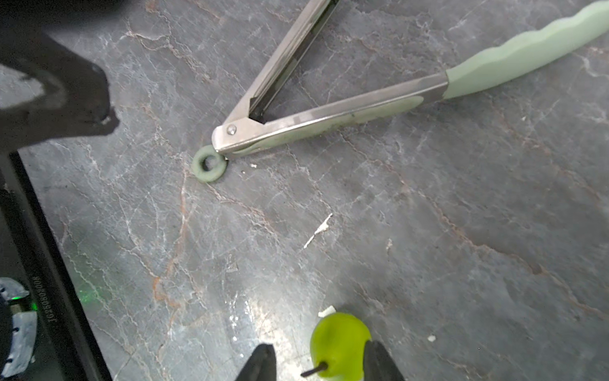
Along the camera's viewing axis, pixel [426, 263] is 6 in out.
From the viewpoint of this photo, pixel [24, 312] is 7 in away.
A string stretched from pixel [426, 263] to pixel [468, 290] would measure 1 in.
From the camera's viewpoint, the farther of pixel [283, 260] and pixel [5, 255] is pixel [5, 255].
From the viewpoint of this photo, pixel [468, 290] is 5 in away.
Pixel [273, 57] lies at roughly 7 in from the camera.
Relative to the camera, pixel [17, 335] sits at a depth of 7 in.
